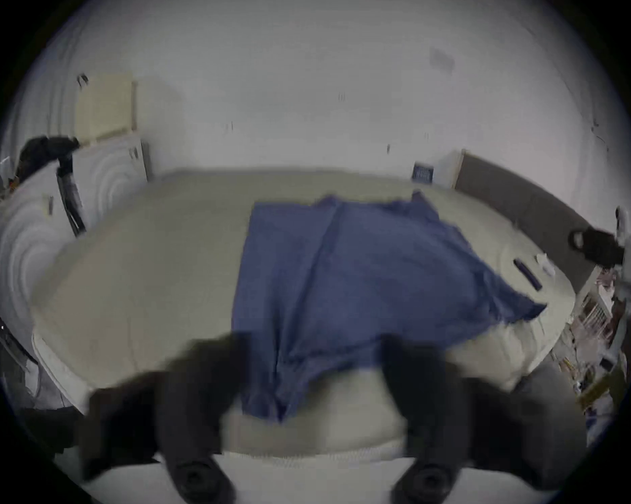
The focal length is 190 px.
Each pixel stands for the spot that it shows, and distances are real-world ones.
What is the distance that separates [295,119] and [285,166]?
0.963ft

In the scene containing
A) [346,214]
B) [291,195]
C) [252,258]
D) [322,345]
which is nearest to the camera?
[322,345]

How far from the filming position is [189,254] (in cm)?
32.3

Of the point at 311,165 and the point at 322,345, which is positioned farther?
the point at 311,165

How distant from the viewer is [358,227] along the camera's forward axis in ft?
1.450

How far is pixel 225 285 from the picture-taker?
277 millimetres

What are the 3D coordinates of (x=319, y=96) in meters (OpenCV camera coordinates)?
(0.024, -0.890, 0.861)

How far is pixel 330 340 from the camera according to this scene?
0.734ft

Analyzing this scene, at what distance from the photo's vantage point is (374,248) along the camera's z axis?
1.274 feet

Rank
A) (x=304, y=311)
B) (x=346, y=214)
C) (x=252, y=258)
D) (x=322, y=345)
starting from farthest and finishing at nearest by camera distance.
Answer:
(x=346, y=214), (x=252, y=258), (x=304, y=311), (x=322, y=345)

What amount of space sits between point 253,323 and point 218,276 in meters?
0.113

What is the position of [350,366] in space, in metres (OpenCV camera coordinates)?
(0.042, 0.138, 0.203)

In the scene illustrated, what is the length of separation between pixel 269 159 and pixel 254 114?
0.989 feet

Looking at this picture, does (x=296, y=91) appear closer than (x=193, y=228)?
No

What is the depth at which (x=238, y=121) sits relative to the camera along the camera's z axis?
89.8 cm

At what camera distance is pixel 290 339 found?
0.218 meters

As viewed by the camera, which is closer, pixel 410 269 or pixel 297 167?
pixel 410 269

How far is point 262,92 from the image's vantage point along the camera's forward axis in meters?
0.812

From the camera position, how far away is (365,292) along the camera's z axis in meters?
0.297

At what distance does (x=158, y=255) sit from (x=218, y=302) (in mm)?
205

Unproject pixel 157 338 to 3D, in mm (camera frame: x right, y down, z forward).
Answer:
(-212, 115, 181)

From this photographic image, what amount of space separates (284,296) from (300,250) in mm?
113

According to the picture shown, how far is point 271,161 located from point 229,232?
0.850m
